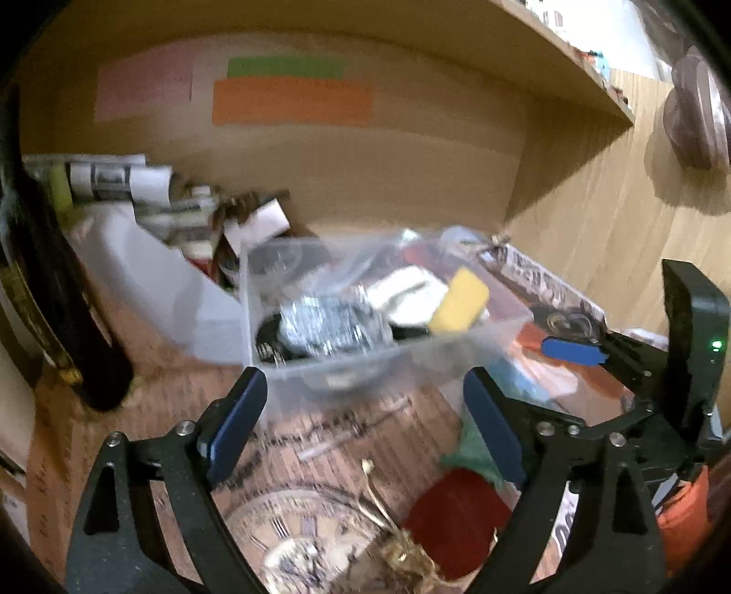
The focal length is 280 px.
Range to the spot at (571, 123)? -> 310 mm
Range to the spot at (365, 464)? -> 181 mm
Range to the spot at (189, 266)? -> 238 mm
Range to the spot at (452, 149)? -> 395 mm
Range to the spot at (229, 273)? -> 295 mm
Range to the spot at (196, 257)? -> 252 mm
